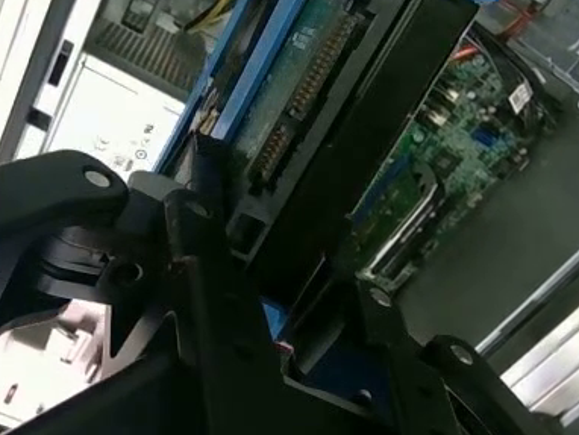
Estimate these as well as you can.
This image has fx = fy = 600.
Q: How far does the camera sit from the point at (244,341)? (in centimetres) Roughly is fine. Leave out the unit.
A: 8
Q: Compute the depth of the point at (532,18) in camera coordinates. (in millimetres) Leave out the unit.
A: 400
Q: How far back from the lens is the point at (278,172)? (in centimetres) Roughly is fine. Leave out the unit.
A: 13
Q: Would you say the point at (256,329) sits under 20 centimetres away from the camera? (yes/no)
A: yes
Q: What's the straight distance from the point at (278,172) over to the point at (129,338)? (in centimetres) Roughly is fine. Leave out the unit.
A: 5
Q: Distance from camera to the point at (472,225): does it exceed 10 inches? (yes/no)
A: yes
